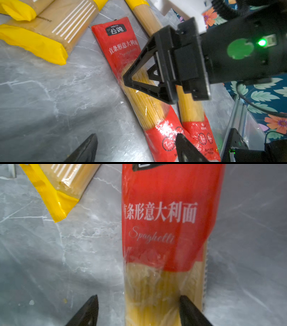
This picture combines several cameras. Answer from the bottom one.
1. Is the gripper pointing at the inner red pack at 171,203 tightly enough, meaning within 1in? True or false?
false
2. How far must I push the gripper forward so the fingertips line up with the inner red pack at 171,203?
approx. 0.5in
